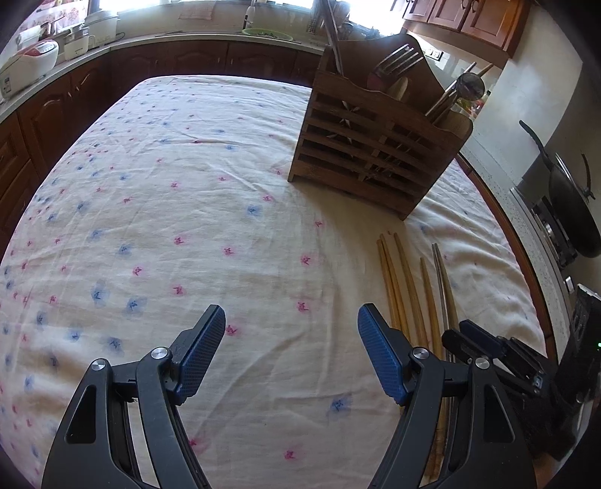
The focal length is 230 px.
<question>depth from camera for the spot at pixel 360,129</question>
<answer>From where the picture was taken, the spot at pixel 360,129 is about 174 mm away.</answer>
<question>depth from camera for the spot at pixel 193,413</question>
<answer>From where the picture was taken, the spot at pixel 193,413 is about 98 mm away.</answer>
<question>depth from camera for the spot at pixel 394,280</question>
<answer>From where the picture was taken, the spot at pixel 394,280 is about 184 mm away.</answer>
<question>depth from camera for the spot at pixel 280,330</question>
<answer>From where the picture was taken, the spot at pixel 280,330 is about 142 mm away.</answer>
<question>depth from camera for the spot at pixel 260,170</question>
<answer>From where the picture was taken, the spot at pixel 260,170 is about 226 mm away.</answer>
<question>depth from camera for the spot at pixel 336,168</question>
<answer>From where the picture was taken, the spot at pixel 336,168 is about 213 mm away.</answer>
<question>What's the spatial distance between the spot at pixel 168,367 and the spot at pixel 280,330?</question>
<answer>The spot at pixel 168,367 and the spot at pixel 280,330 sit about 84 mm from each other.</answer>
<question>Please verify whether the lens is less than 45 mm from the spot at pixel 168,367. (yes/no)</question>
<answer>no</answer>
